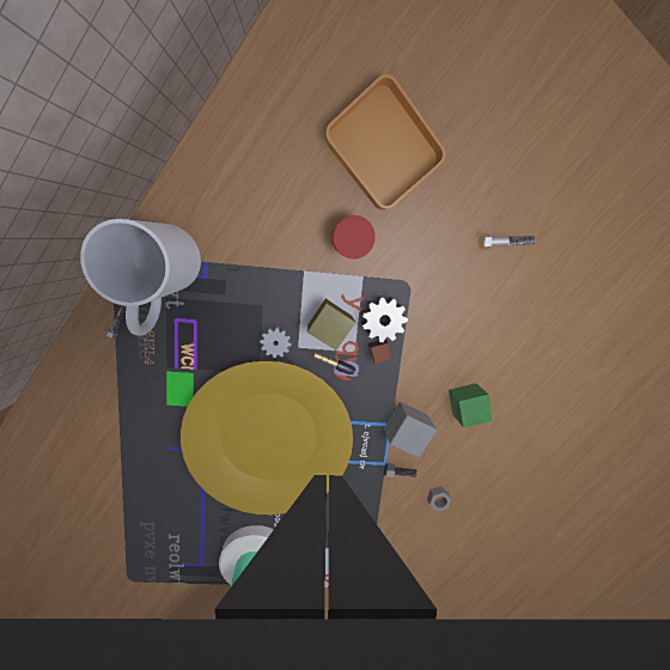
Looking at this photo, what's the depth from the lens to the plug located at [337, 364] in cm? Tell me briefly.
Somewhere near 43.5 cm.
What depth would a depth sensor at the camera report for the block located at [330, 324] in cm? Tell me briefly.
Its depth is about 39.4 cm.
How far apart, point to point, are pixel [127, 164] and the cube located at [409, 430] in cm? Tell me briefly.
Around 80.2 cm, point to point.
